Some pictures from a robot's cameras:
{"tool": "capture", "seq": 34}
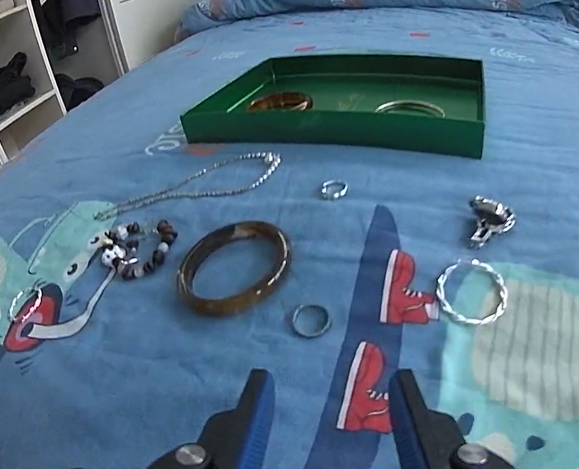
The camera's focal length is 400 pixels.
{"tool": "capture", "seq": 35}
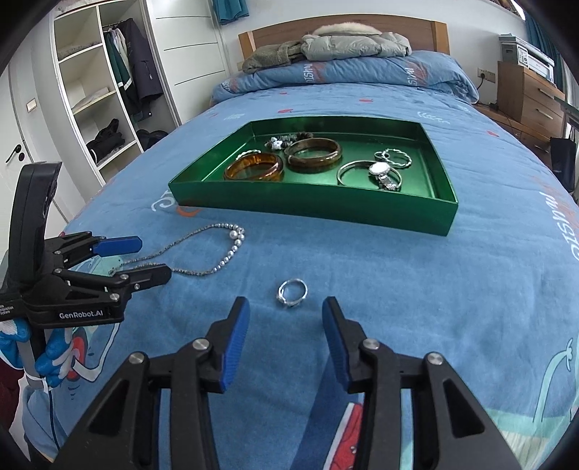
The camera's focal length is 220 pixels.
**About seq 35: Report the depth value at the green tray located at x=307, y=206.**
187 mm.

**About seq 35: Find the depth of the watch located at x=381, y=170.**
212 mm.

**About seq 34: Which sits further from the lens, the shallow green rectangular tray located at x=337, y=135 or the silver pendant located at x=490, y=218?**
The shallow green rectangular tray.

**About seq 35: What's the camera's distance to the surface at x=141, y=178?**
408 mm.

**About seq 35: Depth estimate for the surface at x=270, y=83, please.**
1027 mm.

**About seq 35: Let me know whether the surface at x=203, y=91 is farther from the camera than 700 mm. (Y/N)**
Y.

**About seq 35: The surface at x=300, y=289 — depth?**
145 mm.

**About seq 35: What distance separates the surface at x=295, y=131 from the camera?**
352 mm.

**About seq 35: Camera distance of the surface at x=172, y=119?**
1220 mm.

